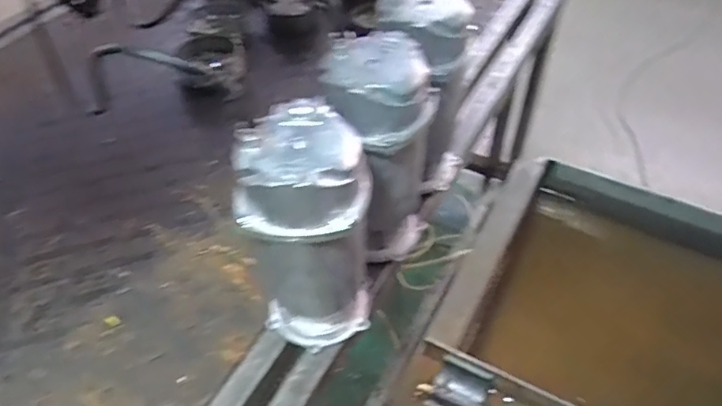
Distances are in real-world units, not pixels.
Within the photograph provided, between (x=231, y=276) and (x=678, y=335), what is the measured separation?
723 millimetres

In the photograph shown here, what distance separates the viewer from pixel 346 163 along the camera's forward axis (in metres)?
0.544

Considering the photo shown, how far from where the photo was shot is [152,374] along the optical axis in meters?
0.699

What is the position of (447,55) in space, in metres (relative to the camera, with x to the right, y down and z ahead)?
(0.116, -0.198, 0.748)

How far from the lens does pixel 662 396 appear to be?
88.5cm

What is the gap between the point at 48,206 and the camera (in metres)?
0.910

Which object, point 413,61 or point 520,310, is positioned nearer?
point 413,61

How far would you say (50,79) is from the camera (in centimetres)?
120.7

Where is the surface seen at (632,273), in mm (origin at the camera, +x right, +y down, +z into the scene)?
(459, 119, 942)

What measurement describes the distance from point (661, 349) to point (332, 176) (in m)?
0.706

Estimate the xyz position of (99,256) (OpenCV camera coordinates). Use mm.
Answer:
(-389, 79, 830)

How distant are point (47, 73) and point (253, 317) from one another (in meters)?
0.819

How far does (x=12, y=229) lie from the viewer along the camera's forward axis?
2.867 ft

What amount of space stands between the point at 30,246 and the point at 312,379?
1.658 ft

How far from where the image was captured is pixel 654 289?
0.930 meters

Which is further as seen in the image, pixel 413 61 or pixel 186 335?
pixel 186 335

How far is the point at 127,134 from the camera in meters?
1.016

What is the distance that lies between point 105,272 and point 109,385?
18.1 centimetres

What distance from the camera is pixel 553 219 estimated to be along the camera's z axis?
0.955 m

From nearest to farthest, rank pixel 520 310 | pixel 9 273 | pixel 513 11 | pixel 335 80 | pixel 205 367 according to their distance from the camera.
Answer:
pixel 335 80 < pixel 205 367 < pixel 9 273 < pixel 520 310 < pixel 513 11

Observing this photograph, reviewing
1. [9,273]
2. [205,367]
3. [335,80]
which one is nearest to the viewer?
[335,80]

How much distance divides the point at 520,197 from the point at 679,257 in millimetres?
286

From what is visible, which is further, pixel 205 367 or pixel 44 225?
pixel 44 225
